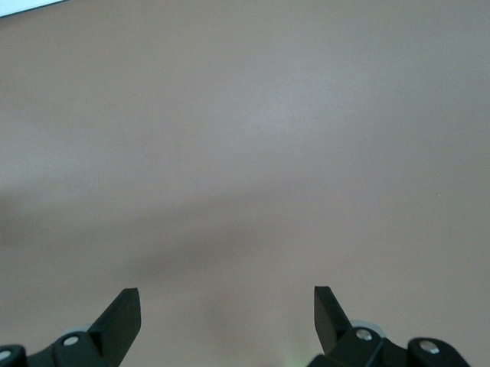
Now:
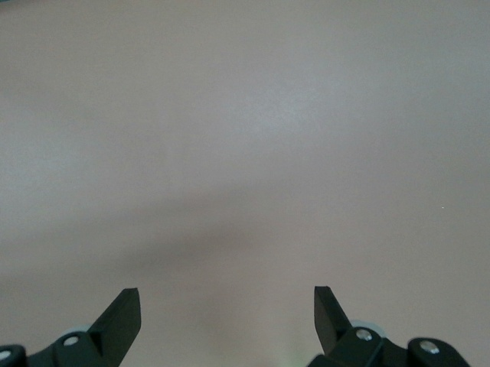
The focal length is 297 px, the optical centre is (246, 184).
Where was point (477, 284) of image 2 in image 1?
[480, 272]
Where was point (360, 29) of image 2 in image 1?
[345, 22]
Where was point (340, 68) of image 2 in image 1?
[327, 62]
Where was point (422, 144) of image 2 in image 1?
[415, 134]
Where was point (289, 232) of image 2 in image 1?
[286, 228]
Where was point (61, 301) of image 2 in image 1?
[67, 305]
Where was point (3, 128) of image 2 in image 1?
[3, 140]
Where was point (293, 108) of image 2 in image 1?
[282, 104]
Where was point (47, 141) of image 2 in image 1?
[46, 150]
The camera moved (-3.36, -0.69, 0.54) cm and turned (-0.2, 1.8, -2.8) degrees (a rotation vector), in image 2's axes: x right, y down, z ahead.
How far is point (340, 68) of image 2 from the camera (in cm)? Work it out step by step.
Match in image 1: (327, 62)
Lens distortion: small
Corrected for the turn = (327, 62) rotated by (0.2, -1.8, 2.8) degrees = (323, 66)
Shift in x = 323 - 340 = -17 px
Pixels from centre = 323 - 246 = 77 px
Depth = (focal length * move right - pixels from centre * move ahead) / shift = (297 * (-3.36) - 77 * 0.54) / (-17) = (-997.92 - 41.58) / (-17) = -1039.5 / (-17) = 61.1 cm
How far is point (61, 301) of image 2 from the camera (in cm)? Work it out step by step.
Match in image 1: (67, 305)
Lens distortion: small
Corrected for the turn = (67, 305) rotated by (0.2, -1.8, 2.8) degrees = (48, 297)
Shift in x = 48 - 61 = -13 px
Pixels from centre = 48 - 246 = -198 px
Depth = (focal length * move right - pixels from centre * move ahead) / shift = (297 * (-3.36) - (-198) * 0.54) / (-13) = (-997.92 - (-106.92)) / (-13) = -891 / (-13) = 68.5 cm
